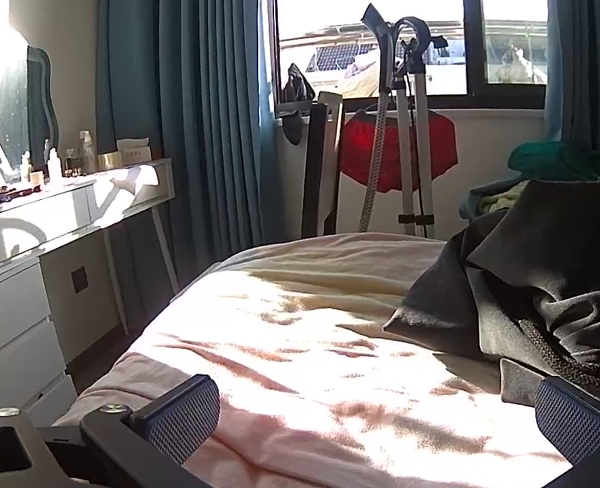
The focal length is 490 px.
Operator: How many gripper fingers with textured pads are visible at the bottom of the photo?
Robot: Two
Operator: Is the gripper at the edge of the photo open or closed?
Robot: Open
Operator: Report the point-to-point distance between the white dresser at [11, 278] and the bed sheet at [321, 351]. A rough figure will do. Spell it out.
Robot: one hundred centimetres
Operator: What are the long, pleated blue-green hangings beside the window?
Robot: They are curtains.
Operator: Relative to the camera, is the white dresser at [11, 278] nearer than the bed sheet at [321, 351]? Yes or no?
Robot: no
